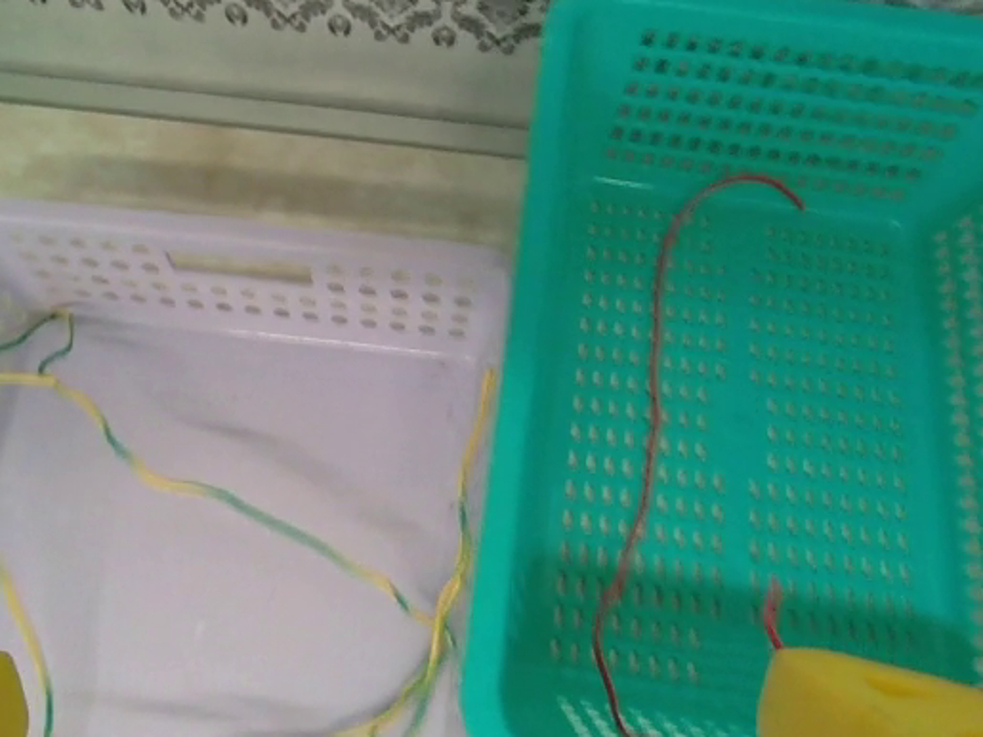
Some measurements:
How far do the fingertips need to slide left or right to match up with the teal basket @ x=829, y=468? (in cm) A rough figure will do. Best guess: 22 centimeters right.
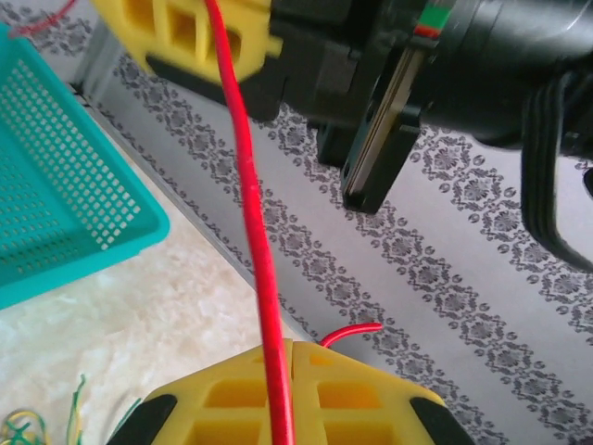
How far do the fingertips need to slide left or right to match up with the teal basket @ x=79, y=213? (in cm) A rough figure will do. Best guess: 26 centimeters left.
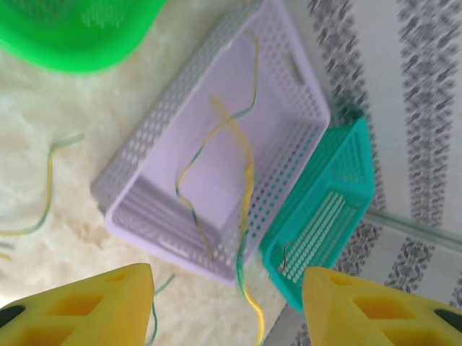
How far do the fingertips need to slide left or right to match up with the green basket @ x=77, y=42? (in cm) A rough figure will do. Best guess: 12 centimeters left.
